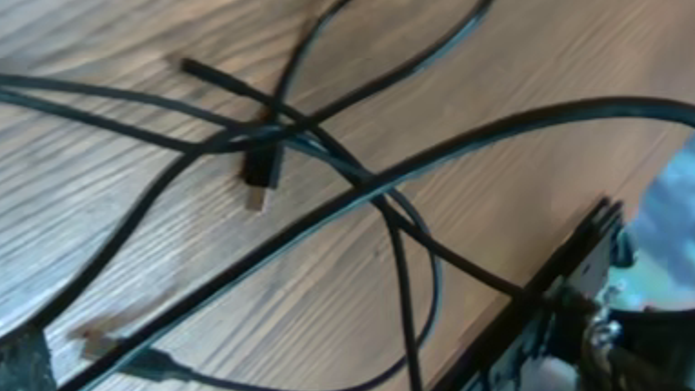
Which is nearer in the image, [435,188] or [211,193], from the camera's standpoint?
[211,193]

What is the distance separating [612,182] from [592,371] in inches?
23.26

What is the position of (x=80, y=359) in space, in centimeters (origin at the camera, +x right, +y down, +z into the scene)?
(-12.1, 7.4, 26.6)

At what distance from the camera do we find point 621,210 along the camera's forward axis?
2.043 feet

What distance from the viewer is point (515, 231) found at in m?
0.517

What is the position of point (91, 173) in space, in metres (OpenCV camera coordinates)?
(-0.107, -0.009, 0.242)

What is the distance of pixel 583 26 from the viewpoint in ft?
1.613

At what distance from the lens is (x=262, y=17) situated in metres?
0.275

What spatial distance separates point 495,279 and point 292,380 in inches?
7.98

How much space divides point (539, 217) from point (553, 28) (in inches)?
6.67

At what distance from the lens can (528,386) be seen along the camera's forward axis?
1.786 ft

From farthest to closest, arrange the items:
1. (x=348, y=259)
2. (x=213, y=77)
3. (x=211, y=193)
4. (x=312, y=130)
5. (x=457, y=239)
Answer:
(x=457, y=239), (x=348, y=259), (x=312, y=130), (x=211, y=193), (x=213, y=77)

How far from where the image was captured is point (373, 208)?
0.377 metres

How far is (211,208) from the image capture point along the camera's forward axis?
0.290 m

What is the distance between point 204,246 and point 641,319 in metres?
0.348

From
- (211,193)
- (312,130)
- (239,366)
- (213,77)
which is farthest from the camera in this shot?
(239,366)

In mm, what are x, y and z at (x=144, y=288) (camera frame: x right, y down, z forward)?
(-96, 43, 278)

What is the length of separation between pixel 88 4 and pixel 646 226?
3.749ft

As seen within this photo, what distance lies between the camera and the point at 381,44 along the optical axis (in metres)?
0.336

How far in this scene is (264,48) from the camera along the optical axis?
0.924 ft

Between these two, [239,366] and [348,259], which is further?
[348,259]

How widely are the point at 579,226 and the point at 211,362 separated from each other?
41.9 centimetres

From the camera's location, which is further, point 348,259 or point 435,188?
point 435,188
